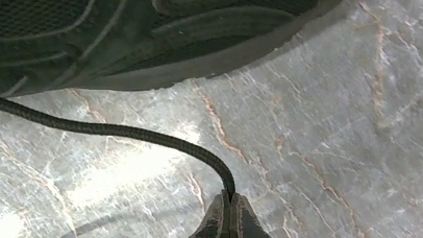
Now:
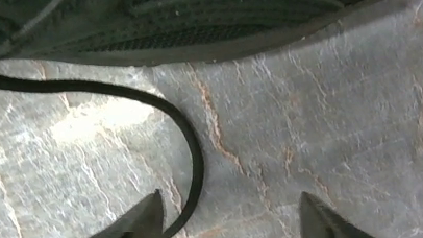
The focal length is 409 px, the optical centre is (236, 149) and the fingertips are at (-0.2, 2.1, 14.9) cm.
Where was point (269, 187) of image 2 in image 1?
[268, 170]
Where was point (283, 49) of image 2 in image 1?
[261, 61]
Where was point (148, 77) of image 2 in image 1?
[165, 96]
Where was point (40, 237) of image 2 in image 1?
out of view
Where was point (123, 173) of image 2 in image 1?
[153, 175]
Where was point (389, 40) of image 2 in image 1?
[338, 44]
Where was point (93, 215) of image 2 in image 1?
[133, 213]
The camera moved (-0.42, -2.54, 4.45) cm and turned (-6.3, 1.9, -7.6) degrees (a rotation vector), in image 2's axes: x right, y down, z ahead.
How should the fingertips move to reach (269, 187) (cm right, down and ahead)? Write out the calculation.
Same point in image 1: (268, 170)
Lens distortion: small
Without the rotation = (268, 170) rotated by (6.3, -1.9, 7.6) degrees = (254, 128)
Parallax in y = 128 − 187 = -59 px
Pixels from centre = 128 − 149 = -21 px
Depth = (focal length × move down − pixels from centre × move ahead) / parallax = (409 × (-2.54) − (-21) × 4.45) / (-59) = (-1038.86 − (-93.45)) / (-59) = -945.41 / (-59) = 16.0 cm
Right of the camera = (x − centre x) × depth / focal length = (269 − 236) × 16.0 / 409 = 1.3 cm
Down from the camera = (y − centre y) × depth / focal length = (187 − 149) × 16.0 / 409 = 1.5 cm
From the fingertips = (right, down, depth) − fingertips = (1.3, 1.5, 16.0) − (-0.2, 2.1, 14.9) = (1.5, -0.6, 1.1) cm
Between the fingers? maybe
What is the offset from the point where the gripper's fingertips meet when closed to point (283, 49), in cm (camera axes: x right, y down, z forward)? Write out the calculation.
Same point in image 1: (261, 61)
Lens distortion: small
Without the rotation = (261, 61) rotated by (6.3, -1.9, 7.6) degrees = (263, 16)
Parallax in y = 16 − 49 = -33 px
Pixels from centre = 16 − 149 = -133 px
Depth = (focal length × move down − pixels from centre × move ahead) / parallax = (409 × (-2.54) − (-133) × 4.45) / (-33) = (-1038.86 − (-591.85)) / (-33) = -447.01 / (-33) = 13.5 cm
Right of the camera = (x − centre x) × depth / focal length = (283 − 236) × 13.5 / 409 = 1.6 cm
Down from the camera = (y − centre y) × depth / focal length = (49 − 149) × 13.5 / 409 = -3.3 cm
From the fingertips = (right, down, depth) − fingertips = (1.6, -3.3, 13.5) − (-0.2, 2.1, 14.9) = (1.8, -5.4, -1.4) cm
Between the fingers? no
